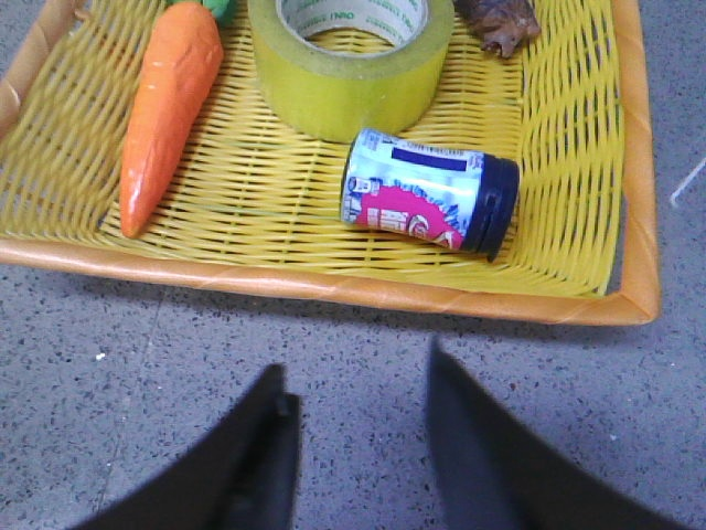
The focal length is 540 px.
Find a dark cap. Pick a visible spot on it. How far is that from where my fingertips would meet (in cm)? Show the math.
Where the fingertips would meet: at (363, 401), depth ~ 11.7 cm
Dark cap: at (492, 207), depth ~ 24.3 cm
Forward = object depth - fingertip depth = 24.3 - 11.7 = 12.6 cm
Right of the fingertips ~ 6.1 cm
Down from the fingertips ~ -5.2 cm
Distance = sqrt(forward**2 + right**2 + down**2) = sqrt(12.6**2 + 6.1**2 + (-5.2)**2) = 14.9 cm
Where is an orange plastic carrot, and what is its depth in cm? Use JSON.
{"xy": [168, 105], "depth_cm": 28.7}
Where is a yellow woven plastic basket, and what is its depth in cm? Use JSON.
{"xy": [574, 166], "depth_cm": 26.9}
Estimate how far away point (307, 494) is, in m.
0.236
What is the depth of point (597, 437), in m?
0.249
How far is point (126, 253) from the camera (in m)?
0.215
